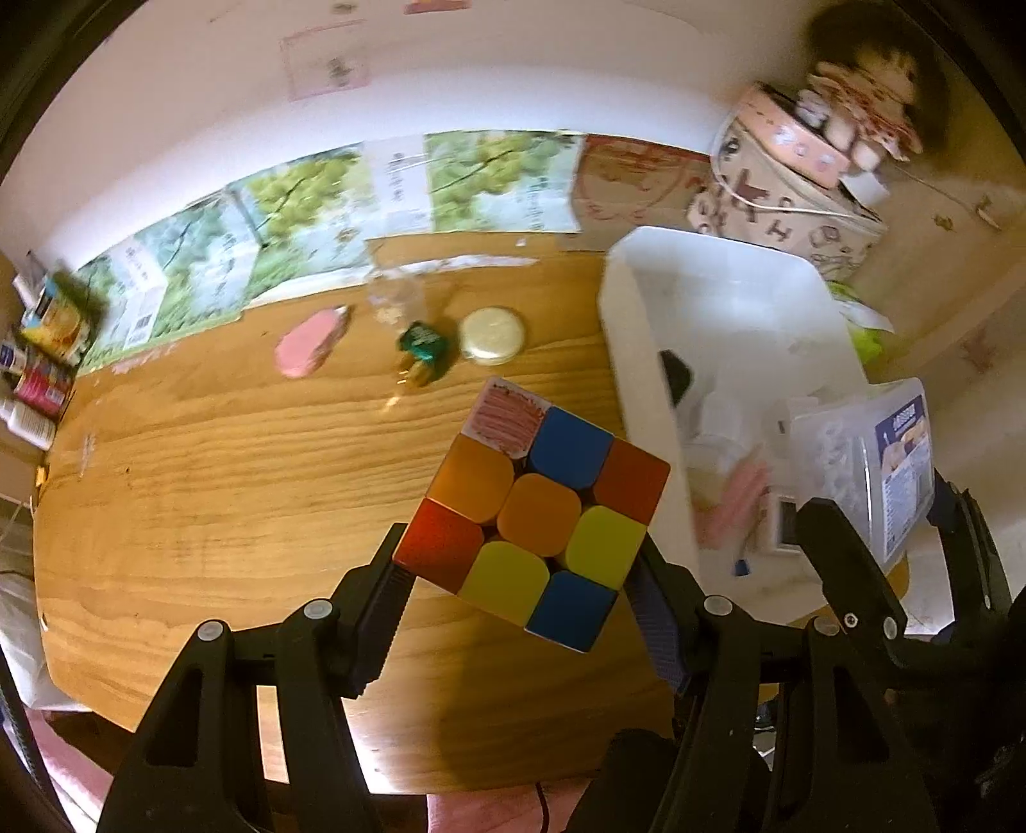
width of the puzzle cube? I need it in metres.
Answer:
0.053
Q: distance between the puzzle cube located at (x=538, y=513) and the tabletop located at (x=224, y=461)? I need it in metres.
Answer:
0.317
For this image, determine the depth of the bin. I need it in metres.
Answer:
0.365
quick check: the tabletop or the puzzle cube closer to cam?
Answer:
puzzle cube
